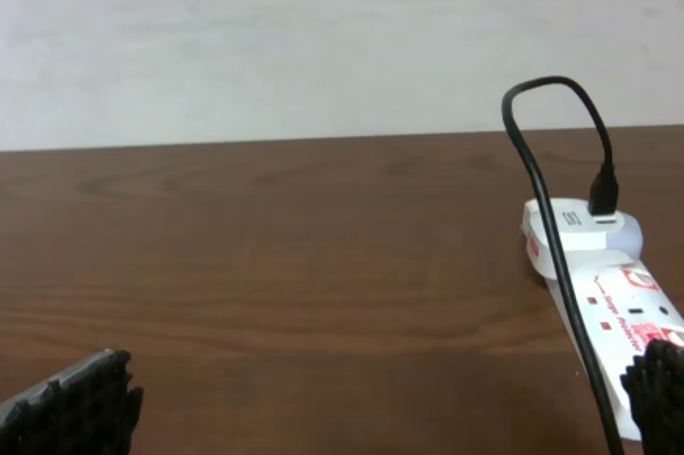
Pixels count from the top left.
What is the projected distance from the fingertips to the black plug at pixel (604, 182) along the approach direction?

9.3 inches forward.

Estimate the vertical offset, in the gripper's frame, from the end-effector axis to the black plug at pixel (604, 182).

1.9 inches down.

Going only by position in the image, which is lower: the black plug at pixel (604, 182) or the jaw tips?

The jaw tips.

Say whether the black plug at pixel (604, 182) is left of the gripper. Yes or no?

no

